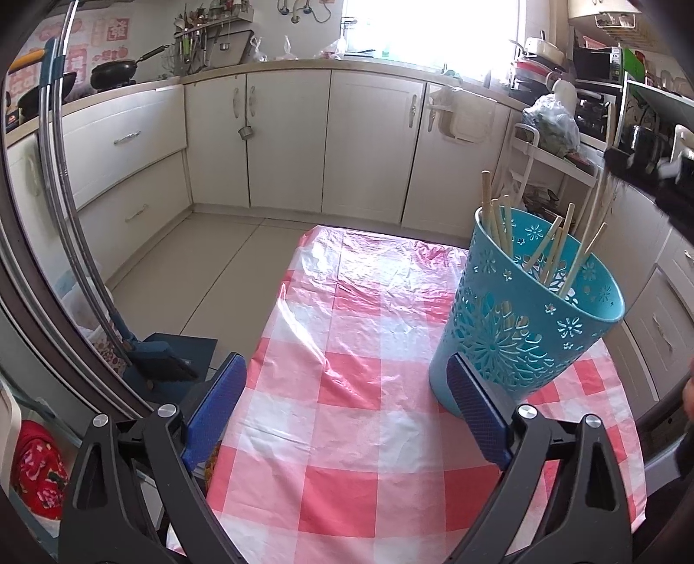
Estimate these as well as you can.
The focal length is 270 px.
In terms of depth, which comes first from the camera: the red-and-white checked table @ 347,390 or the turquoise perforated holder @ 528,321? The turquoise perforated holder.
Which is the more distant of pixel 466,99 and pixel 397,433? Pixel 466,99.
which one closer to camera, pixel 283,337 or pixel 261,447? Pixel 261,447.
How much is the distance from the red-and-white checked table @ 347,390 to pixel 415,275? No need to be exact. 8 inches.
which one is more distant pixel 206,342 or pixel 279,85 Pixel 279,85.
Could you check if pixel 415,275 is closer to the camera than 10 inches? No.
